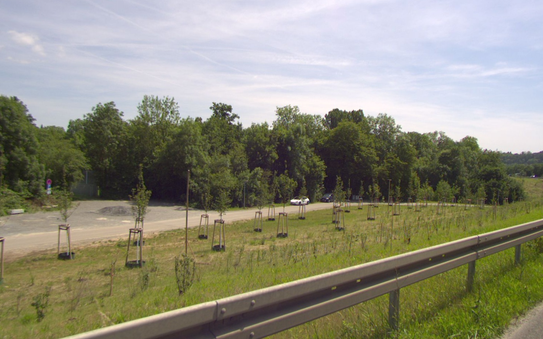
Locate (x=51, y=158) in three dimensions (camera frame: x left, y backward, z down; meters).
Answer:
(31.61, -51.17, -1.54)

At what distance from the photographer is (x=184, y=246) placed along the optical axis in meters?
22.9

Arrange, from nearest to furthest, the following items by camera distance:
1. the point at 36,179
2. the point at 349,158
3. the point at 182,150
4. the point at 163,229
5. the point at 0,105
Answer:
the point at 163,229 → the point at 0,105 → the point at 36,179 → the point at 182,150 → the point at 349,158

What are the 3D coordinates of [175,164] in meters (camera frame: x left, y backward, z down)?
(14.72, -55.17, -0.79)

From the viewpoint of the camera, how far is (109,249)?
23320 millimetres

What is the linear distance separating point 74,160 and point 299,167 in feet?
121

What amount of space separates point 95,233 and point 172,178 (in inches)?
1264

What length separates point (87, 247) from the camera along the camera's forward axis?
2358 cm

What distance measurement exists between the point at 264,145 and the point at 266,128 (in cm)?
604

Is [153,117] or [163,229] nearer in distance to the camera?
[163,229]

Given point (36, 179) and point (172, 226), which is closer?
point (172, 226)

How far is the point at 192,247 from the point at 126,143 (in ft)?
141

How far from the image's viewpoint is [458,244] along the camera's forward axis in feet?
28.1

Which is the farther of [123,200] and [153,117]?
[153,117]

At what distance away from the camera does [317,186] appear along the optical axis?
72701 millimetres

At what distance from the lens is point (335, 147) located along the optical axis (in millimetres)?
78635

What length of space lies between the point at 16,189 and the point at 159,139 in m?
31.4

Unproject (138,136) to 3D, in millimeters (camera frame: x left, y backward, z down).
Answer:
(21730, -59186, -5153)

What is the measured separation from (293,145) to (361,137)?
20861 millimetres

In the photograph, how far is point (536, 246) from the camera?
711 centimetres

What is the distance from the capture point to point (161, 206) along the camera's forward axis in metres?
51.3

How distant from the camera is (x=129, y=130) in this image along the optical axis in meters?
59.9

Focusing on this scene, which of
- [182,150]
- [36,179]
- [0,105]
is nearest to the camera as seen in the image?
[0,105]
